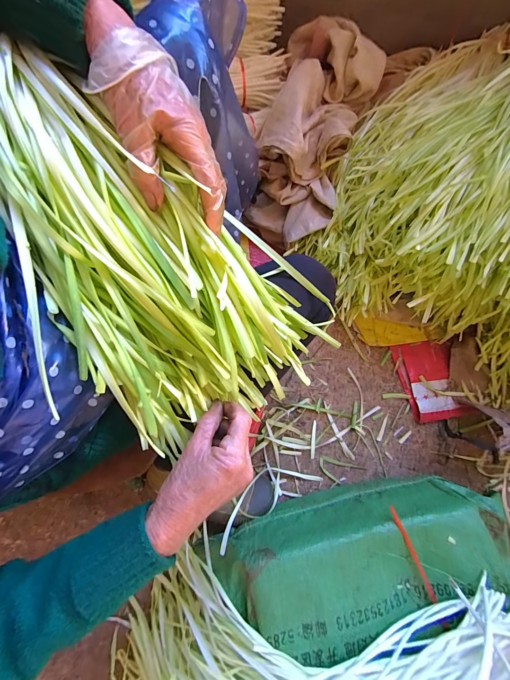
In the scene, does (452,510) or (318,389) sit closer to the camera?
(452,510)

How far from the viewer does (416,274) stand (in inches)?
18.32

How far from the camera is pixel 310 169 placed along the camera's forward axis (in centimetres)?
55.7

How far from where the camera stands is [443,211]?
0.43 metres

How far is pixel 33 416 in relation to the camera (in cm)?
21.8

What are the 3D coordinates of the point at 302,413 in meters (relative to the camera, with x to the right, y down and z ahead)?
(0.095, 0.148, 0.570)

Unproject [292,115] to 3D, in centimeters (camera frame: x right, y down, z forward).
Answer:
(6.3, -37.5, 47.6)

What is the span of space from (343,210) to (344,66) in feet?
0.86

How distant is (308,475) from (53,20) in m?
0.63

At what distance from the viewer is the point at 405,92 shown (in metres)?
0.55

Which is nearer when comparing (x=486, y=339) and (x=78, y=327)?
(x=78, y=327)

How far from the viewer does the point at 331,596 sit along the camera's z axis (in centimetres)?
36.5

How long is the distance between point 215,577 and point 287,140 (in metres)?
0.68

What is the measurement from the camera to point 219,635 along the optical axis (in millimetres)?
371

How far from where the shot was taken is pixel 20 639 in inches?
8.01

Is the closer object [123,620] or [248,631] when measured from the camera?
[248,631]

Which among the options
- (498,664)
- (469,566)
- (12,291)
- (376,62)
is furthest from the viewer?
(376,62)

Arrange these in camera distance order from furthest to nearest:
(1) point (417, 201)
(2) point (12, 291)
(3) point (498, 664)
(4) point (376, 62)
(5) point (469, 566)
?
(4) point (376, 62) → (1) point (417, 201) → (5) point (469, 566) → (3) point (498, 664) → (2) point (12, 291)

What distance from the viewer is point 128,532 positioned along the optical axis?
23.4cm

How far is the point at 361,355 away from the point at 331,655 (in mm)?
450

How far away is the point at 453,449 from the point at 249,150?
64.6cm

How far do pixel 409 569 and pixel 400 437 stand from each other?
22.9 centimetres

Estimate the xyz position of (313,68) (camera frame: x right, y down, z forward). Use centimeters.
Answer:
(10.6, -49.2, 51.6)
